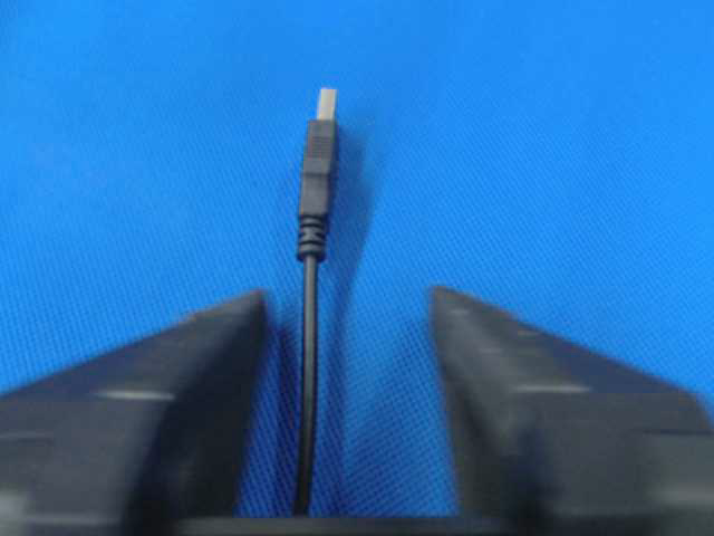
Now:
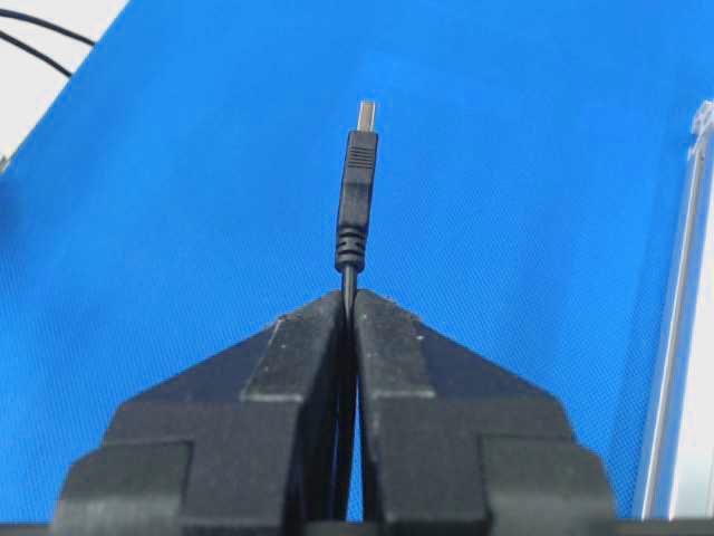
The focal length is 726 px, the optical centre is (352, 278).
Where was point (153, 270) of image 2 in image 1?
[61, 152]
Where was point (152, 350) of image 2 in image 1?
[58, 255]
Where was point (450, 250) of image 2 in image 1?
[469, 107]
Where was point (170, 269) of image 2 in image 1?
[84, 150]
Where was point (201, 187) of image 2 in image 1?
[127, 45]
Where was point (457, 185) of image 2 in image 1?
[475, 26]
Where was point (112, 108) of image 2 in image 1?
out of view
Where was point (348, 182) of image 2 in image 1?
moved
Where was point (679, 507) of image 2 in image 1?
out of view
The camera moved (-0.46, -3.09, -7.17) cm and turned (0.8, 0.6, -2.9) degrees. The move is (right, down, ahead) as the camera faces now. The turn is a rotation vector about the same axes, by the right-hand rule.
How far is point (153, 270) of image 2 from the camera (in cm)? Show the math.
Match in image 1: (61, 152)
Lens distortion: small
Without the rotation = (61, 152) rotated by (-0.8, -0.6, 2.9) degrees = (59, 147)
Disparity in y = 147 - 270 = -123 px
Pixels from centre = 147 - 278 = -131 px
Depth = (focal length * move down - pixels from centre * move ahead) / disparity = (726 * (-3.09) - (-131) * (-7.17)) / (-123) = (-2243.34 - 939.27) / (-123) = -3182.61 / (-123) = 25.9 cm
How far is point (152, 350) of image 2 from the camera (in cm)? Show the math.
Match in image 1: (58, 255)
Lens distortion: small
Without the rotation = (58, 255) rotated by (-0.8, -0.6, 2.9) degrees = (51, 250)
Disparity in x = 51 - 152 = -101 px
Pixels from centre = 51 - 352 = -301 px
Depth = (focal length * move right - pixels from centre * move ahead) / disparity = (726 * (-0.46) - (-301) * (-7.17)) / (-101) = (-333.96 - 2158.17) / (-101) = -2492.13 / (-101) = 24.7 cm
